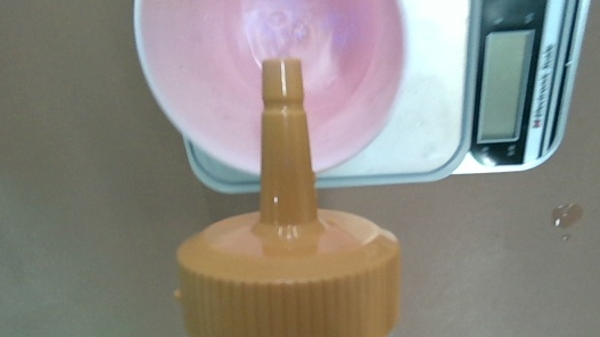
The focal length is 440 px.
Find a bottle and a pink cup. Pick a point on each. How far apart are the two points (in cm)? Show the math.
Bottle: pixel (289, 292), depth ≈ 9.2 cm
Pink cup: pixel (211, 16), depth ≈ 14.7 cm
Offset in the image plane ≈ 9.2 cm
Depth offset = 14.7 − 9.2 = 5.5 cm
Straight-line distance = √(offset in the image plane² + depth offset²) = √(9.2² + 5.5²) = 10.7 cm
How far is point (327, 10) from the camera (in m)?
0.18
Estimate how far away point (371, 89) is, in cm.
16.5
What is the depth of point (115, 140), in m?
0.27
